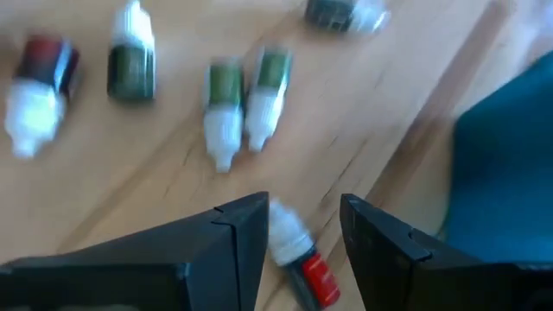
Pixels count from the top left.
Operator: Can you tell how far the white cap @ (288, 235) is from the camera? Roughly is fine. Reply in plain English.
Robot: I'd say 0.12 metres.
Operator: Give me the depth of pixel (156, 213). Roughly is fine. Reply in plain English.
Robot: Roughly 0.12 metres.
Operator: What's the depth of pixel (225, 211) in this frame? Roughly is fine. Reply in plain English.
Robot: I'd estimate 0.08 metres.
